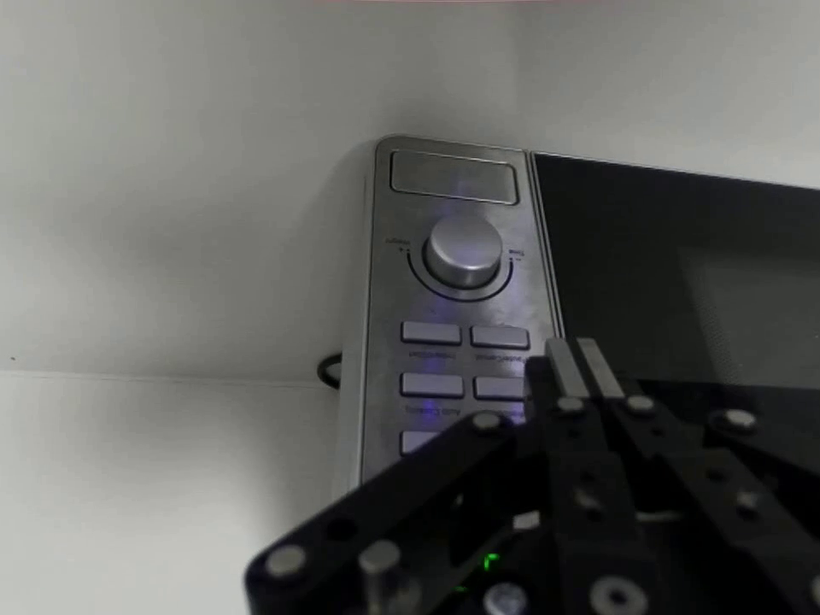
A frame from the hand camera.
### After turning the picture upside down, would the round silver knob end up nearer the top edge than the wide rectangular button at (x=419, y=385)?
no

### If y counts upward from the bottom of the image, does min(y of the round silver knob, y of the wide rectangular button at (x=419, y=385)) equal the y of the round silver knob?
no

